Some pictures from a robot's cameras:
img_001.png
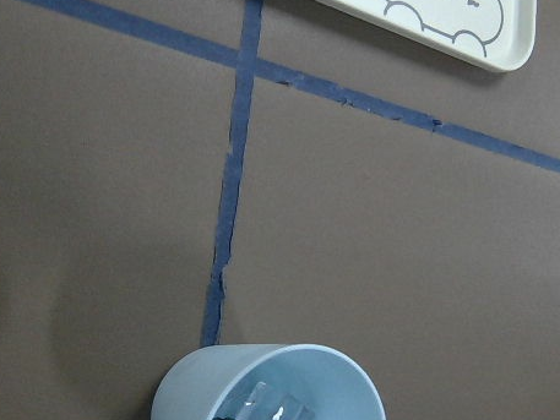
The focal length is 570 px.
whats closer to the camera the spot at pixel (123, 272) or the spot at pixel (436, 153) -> spot at pixel (123, 272)
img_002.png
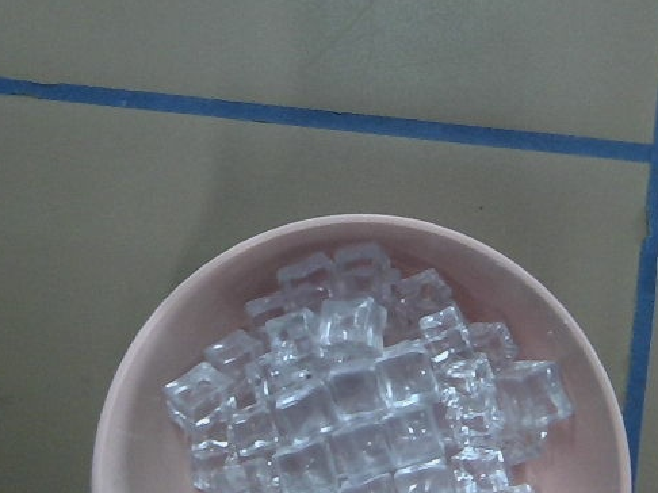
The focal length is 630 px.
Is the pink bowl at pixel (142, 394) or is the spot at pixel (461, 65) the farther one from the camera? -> spot at pixel (461, 65)
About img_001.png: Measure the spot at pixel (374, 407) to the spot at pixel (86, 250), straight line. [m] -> 0.134
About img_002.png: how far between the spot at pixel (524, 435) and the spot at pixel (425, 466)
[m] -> 0.046
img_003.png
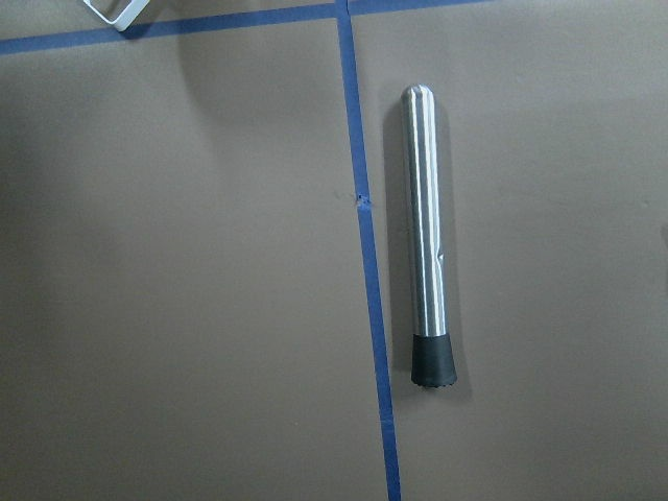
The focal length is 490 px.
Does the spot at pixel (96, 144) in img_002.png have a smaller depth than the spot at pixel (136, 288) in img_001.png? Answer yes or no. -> no
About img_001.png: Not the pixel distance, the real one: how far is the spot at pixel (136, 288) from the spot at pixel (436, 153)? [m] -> 0.193
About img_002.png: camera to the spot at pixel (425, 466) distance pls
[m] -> 0.271
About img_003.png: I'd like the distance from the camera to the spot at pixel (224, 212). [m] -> 0.347
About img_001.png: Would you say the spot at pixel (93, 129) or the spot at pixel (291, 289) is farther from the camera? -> spot at pixel (291, 289)
